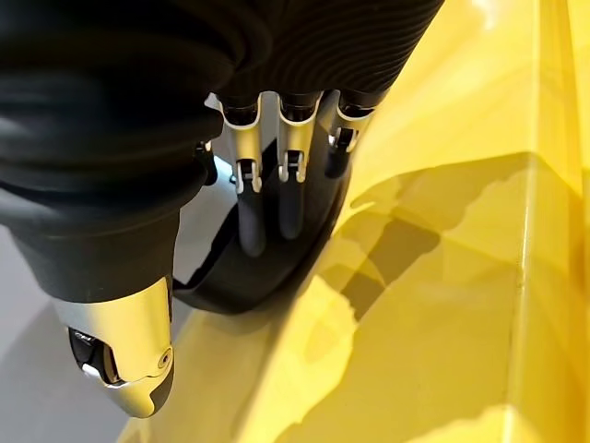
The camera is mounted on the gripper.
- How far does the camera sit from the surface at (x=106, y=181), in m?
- That's 0.051 m.
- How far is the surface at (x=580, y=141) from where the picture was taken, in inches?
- That's 4.7 in.
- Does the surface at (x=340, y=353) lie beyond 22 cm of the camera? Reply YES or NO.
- NO
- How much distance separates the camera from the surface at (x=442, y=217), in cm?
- Approximately 13.0 cm.
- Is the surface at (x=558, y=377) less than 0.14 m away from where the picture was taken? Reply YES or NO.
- YES
